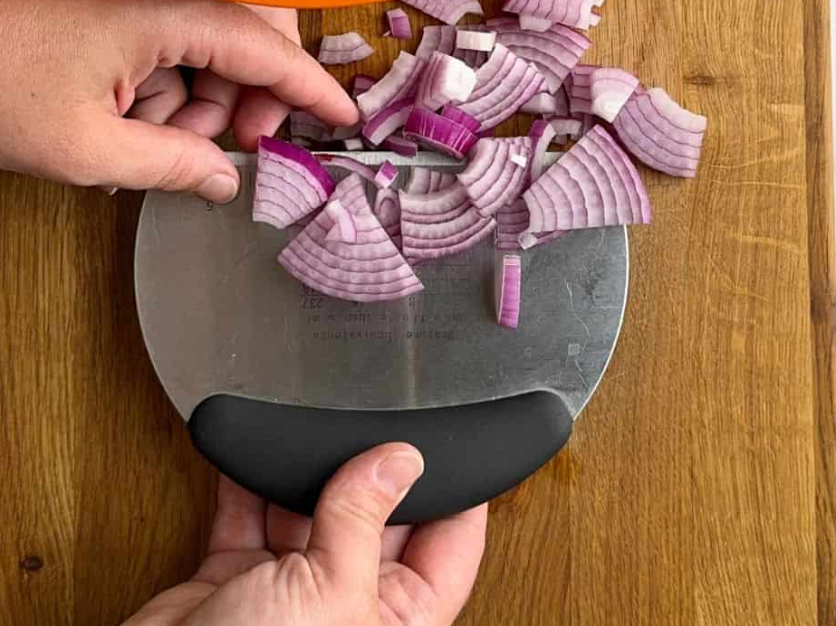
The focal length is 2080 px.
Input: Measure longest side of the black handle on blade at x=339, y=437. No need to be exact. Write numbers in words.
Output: Five inches
